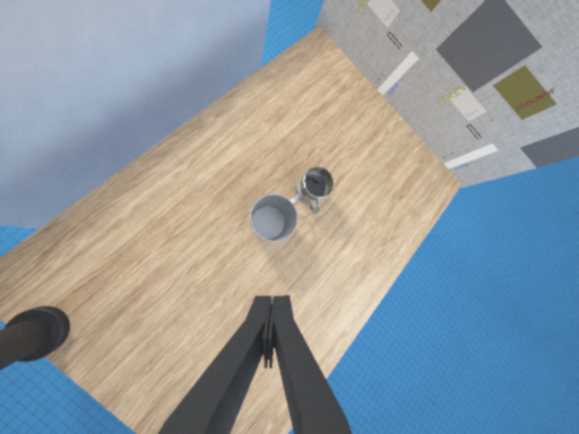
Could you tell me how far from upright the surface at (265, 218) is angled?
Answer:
90°
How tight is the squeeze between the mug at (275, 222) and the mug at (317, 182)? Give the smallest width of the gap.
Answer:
0.9 centimetres
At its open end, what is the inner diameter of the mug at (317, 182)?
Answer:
7.1 centimetres
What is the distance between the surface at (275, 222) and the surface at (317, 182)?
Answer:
15.4 centimetres
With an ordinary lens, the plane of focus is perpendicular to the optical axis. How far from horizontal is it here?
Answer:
16°
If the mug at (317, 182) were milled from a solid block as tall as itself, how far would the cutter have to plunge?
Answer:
7.1 centimetres
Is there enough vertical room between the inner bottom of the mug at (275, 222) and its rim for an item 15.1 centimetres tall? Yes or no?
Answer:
no
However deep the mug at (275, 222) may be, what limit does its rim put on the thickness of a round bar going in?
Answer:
9.5 centimetres
